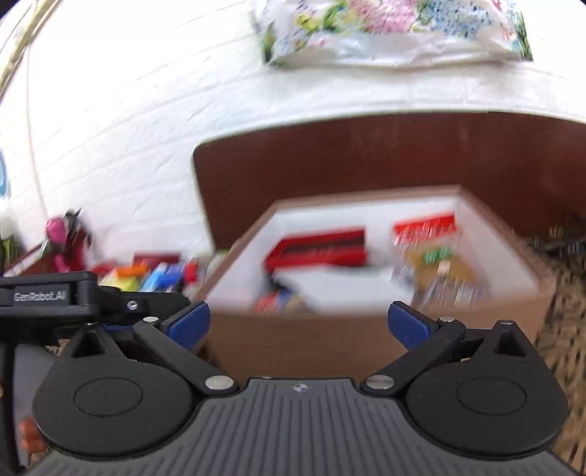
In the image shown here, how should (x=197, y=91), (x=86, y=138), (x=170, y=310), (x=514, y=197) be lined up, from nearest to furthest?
(x=170, y=310)
(x=514, y=197)
(x=197, y=91)
(x=86, y=138)

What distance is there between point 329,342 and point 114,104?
0.62 metres

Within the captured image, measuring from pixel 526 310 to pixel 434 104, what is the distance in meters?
0.35

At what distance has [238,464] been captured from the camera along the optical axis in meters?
0.03

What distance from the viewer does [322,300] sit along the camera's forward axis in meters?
0.28

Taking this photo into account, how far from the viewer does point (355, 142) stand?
39.2 cm

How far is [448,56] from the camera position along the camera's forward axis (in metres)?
0.31

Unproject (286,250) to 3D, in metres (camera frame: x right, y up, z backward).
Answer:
(-0.022, -0.019, -0.402)

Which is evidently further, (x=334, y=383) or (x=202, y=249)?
(x=202, y=249)

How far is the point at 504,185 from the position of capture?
1.181 ft

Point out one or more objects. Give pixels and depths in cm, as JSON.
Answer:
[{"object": "red-framed black box", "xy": [318, 247], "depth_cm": 39.3}, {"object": "dark brown board", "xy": [384, 154], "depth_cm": 39.0}, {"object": "floral bag", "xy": [396, 28], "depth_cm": 29.6}, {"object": "red snack packet", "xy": [425, 225], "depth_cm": 39.8}, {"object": "brown cardboard box", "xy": [329, 339], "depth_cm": 19.4}]

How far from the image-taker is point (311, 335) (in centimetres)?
19.6

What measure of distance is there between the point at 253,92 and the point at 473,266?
1.415 ft

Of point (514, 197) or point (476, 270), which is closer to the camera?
point (476, 270)

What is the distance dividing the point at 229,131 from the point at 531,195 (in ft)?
1.79

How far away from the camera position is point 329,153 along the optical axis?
40.7 cm

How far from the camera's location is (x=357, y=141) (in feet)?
1.28

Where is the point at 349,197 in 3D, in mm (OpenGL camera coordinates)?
(76, 62, -419)
